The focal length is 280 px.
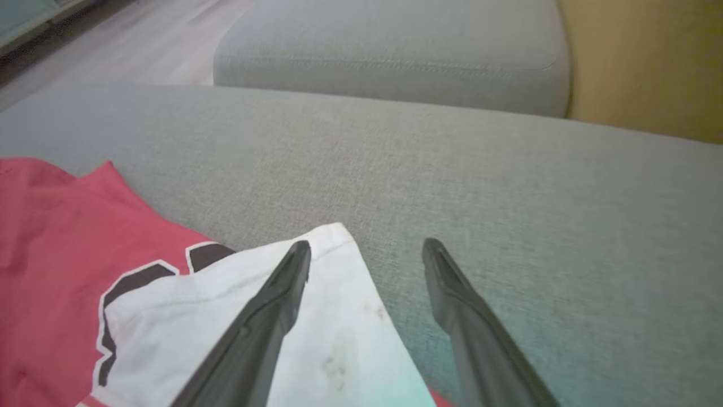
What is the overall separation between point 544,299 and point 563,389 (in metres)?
0.040

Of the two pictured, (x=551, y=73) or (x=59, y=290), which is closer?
(x=59, y=290)

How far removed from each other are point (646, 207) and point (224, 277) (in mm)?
246

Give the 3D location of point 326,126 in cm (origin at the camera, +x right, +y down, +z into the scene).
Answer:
(-3.1, -8.7, 24.2)

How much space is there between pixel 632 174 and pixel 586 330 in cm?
12.6

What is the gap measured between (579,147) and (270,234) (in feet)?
0.750

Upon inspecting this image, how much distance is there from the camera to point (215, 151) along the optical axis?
235 millimetres

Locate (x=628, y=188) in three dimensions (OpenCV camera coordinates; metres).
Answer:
(0.172, -0.024, 0.173)

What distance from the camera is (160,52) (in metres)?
1.359

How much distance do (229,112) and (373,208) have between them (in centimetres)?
20.0

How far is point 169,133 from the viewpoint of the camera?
0.264m

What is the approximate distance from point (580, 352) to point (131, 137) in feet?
1.273

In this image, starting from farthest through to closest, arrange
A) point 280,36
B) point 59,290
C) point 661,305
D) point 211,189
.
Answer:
point 280,36 > point 211,189 > point 59,290 > point 661,305

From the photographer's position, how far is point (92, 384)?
0.391 feet

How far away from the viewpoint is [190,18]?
5.195 ft

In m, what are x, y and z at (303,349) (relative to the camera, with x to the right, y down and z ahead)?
(-0.024, 0.052, 0.116)

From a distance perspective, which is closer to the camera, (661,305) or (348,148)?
(661,305)

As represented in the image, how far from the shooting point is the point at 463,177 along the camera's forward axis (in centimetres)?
18.9

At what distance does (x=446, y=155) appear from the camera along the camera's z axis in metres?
0.205

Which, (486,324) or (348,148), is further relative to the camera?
(348,148)

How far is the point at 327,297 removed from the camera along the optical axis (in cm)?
13.0

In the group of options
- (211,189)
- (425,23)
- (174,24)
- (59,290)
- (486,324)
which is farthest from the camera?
(174,24)

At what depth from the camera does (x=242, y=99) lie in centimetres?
29.1
